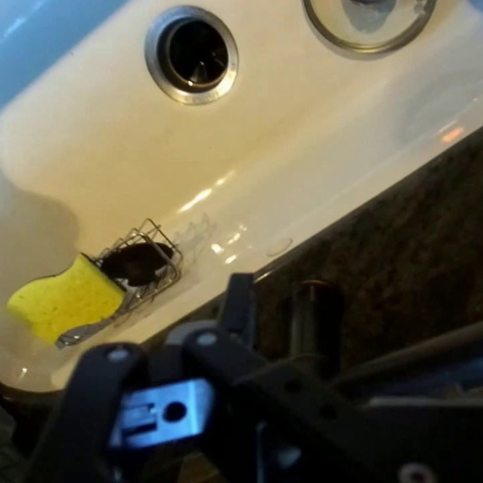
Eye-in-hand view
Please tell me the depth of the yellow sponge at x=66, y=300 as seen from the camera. It's roughly 55.4 centimetres from the lens.
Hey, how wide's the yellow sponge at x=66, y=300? I'd estimate 6.5 centimetres.
